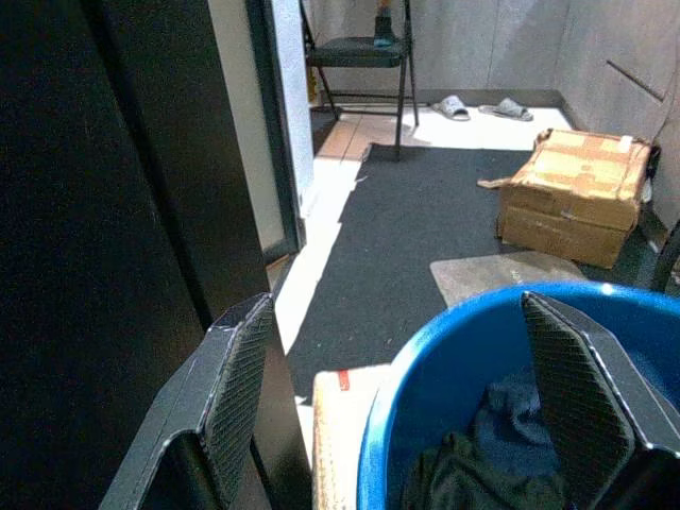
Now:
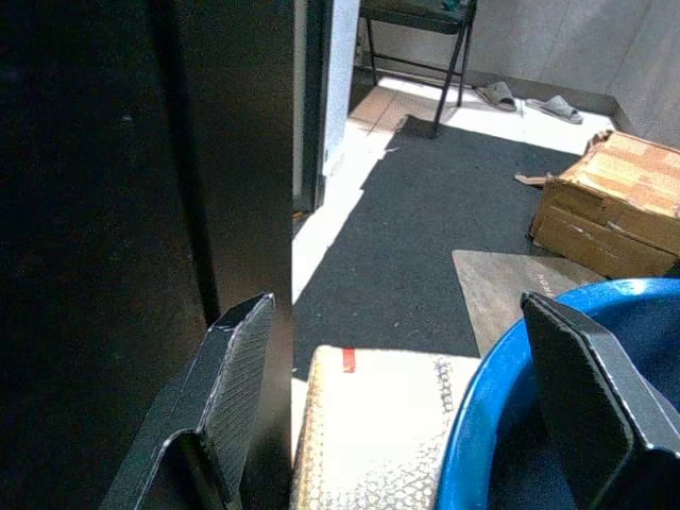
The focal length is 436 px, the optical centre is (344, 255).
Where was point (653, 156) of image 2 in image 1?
[591, 145]
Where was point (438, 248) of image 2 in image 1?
[416, 263]
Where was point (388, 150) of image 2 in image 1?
[358, 180]
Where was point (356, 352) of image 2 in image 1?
[349, 372]
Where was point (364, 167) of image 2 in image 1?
[339, 201]
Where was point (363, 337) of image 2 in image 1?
[362, 357]
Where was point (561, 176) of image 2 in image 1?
[513, 179]
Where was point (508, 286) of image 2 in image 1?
[485, 287]
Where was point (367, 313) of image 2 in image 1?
[361, 336]
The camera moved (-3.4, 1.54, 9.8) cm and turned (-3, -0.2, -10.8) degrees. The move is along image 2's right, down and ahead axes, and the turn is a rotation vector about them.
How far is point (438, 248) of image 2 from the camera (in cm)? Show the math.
Same point in image 1: (416, 263)
Lens distortion: small
With the camera's turn undone = (416, 263) rotated by (3, 0.2, 10.8) degrees = (417, 254)
Parallax in x = 417 − 438 = -21 px
Pixels from centre = 417 − 344 = 73 px
Depth = (focal length × move right − pixels from centre × move ahead) ÷ parallax = (436 × (-3.4) − 73 × 9.8) ÷ (-21) = (-1482.4 − 715.4) ÷ (-21) = -2197.8 ÷ (-21) = 104.7 cm
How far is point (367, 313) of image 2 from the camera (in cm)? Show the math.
Same point in image 1: (361, 336)
Lens distortion: small
With the camera's turn undone = (361, 336) rotated by (3, 0.2, 10.8) degrees = (349, 315)
Parallax in x = 349 − 367 = -18 px
Pixels from centre = 349 − 344 = 5 px
Depth = (focal length × move right − pixels from centre × move ahead) ÷ parallax = (436 × (-3.4) − 5 × 9.8) ÷ (-18) = (-1482.4 − 49) ÷ (-18) = -1531.4 ÷ (-18) = 85.1 cm
